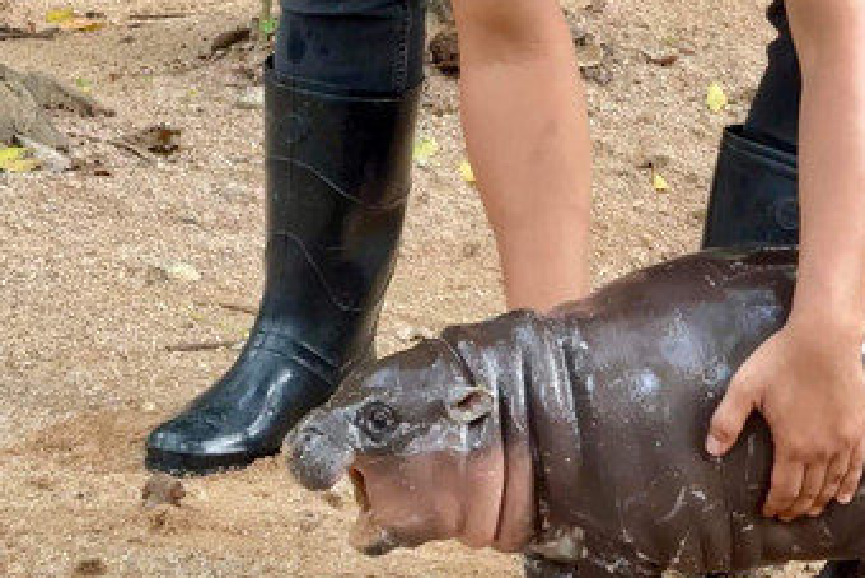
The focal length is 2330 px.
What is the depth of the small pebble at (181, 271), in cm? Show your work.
Endpoints: (161, 269), (200, 274)
Real size: about 7.4 cm
Size in the image = sqrt((200 - 161)^2 + (274 - 269)^2) = 39 px
Depth = focal length * real size / size in the image = 2330 * 7.4 / 39 = 442.1 cm
